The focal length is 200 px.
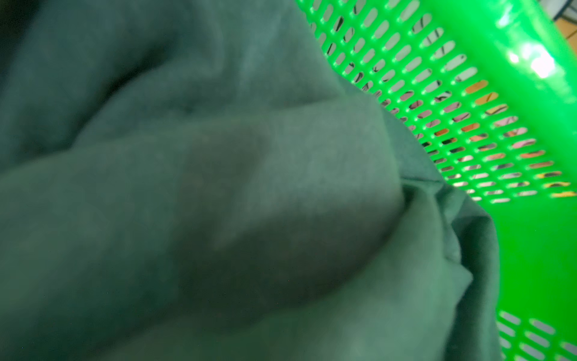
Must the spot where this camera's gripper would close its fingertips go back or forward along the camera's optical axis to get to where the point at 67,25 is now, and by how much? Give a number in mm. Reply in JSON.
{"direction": "back", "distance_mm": 30}

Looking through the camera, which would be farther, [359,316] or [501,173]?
[501,173]

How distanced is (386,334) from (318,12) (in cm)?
13.6

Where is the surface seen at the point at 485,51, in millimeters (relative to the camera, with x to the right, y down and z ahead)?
(89, -56, 89)

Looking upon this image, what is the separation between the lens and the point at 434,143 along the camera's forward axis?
131 mm

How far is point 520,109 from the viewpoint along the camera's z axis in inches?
3.76

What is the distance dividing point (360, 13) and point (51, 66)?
12.5cm

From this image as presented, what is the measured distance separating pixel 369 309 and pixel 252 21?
0.100 m

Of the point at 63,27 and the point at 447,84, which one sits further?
the point at 447,84

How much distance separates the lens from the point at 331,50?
0.127 m

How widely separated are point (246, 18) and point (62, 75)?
0.065 metres

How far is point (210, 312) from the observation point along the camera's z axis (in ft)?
0.198

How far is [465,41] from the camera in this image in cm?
9.0

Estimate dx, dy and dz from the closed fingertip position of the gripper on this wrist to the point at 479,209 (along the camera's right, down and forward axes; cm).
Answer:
(13.6, -3.7, 4.5)

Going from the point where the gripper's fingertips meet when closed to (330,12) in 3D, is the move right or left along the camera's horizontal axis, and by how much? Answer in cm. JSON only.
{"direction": "right", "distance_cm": 2.5}

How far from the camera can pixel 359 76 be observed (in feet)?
0.413

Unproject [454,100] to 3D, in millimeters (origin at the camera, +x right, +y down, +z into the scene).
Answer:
(91, -44, 107)

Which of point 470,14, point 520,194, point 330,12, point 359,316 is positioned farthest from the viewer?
point 520,194

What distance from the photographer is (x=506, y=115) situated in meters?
0.100

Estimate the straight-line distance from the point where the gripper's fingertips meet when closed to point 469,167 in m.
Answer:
0.143

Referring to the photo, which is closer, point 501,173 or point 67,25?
point 67,25

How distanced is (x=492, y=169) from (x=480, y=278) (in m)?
0.063

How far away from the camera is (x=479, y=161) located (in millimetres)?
124

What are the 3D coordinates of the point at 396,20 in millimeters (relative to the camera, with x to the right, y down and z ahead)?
(53, -74, 95)

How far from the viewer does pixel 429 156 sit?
0.442 feet

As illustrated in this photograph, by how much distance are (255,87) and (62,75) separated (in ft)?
0.207

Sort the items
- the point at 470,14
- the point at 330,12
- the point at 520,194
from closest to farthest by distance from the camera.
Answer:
the point at 470,14 < the point at 330,12 < the point at 520,194
